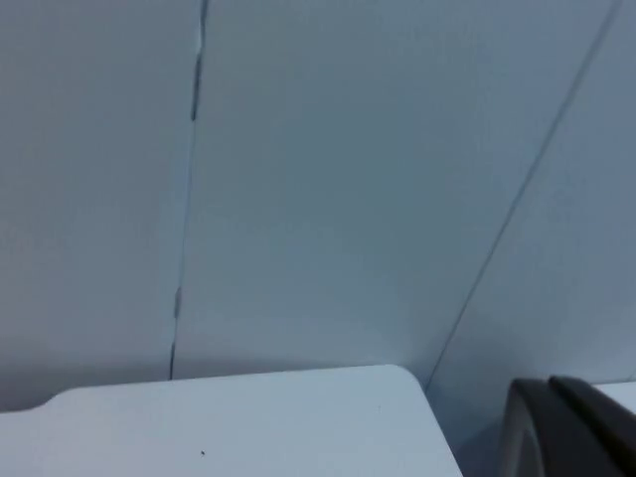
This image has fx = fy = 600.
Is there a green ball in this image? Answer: nope
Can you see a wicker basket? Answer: nope
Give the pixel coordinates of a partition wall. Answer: 348,179
